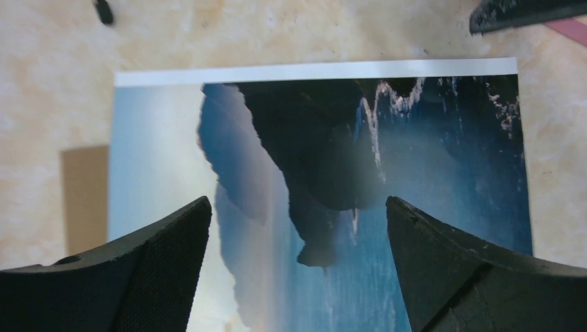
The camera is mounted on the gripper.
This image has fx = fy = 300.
The distance between the camera and pixel <466, 156> comes out to 11.2 inches.
Pixel <507, 243> has a depth from the camera of 10.9 inches.
The distance between the lens and pixel <1, 194> is 11.2 inches.
A straight line from pixel <232, 108> to pixel <1, 194> would be 9.3 inches long.
The distance from pixel <230, 112> to pixel <466, 156> is 9.1 inches.
Looking through the camera, pixel <1, 211> is about 11.1 inches away.
